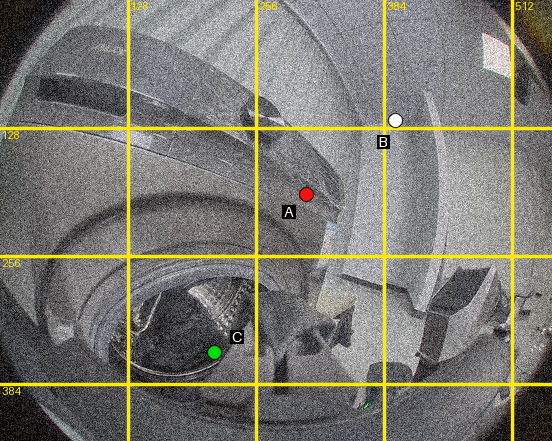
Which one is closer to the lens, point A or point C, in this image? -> point A
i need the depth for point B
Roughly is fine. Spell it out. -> one hundred eighty-six centimetres
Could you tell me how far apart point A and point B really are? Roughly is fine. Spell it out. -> three hundred fifteen centimetres
